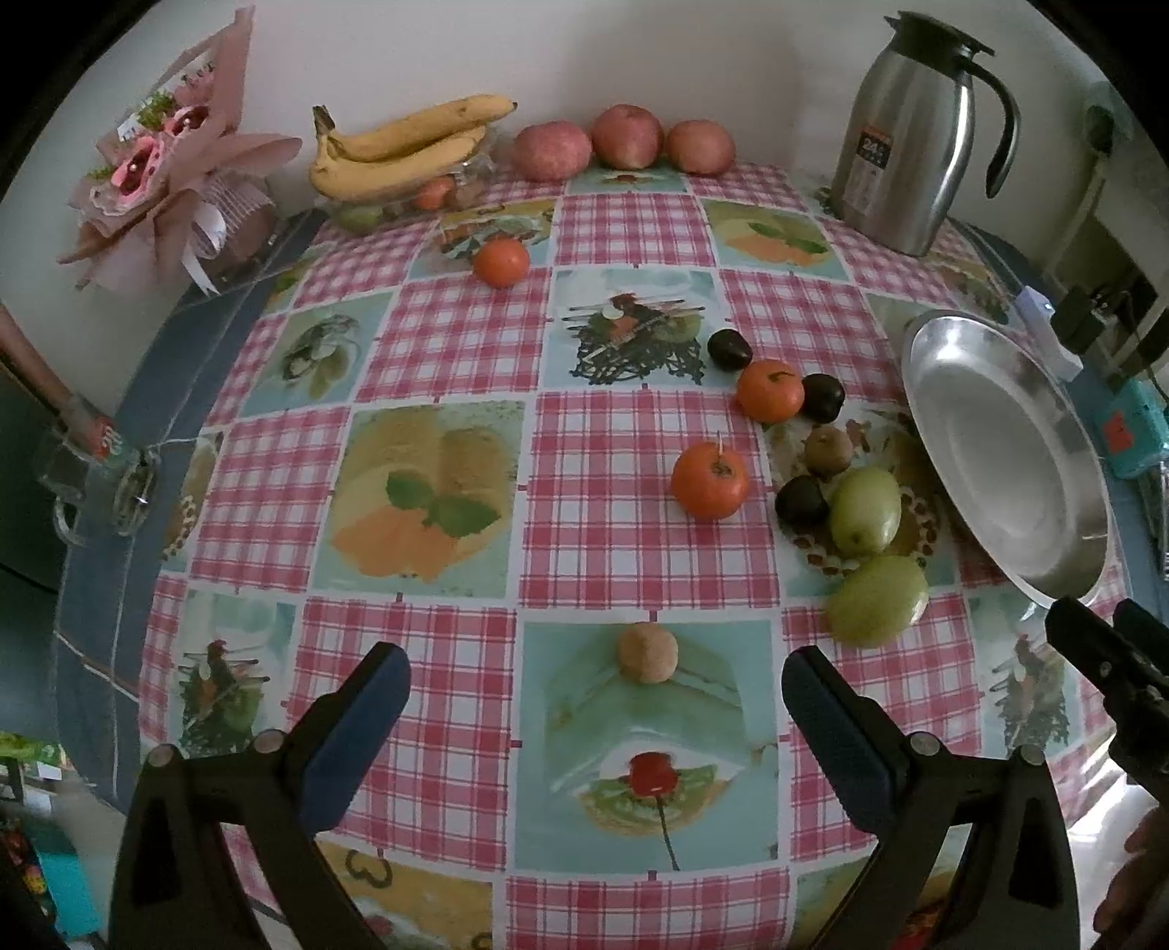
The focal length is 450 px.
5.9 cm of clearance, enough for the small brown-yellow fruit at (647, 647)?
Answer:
Yes.
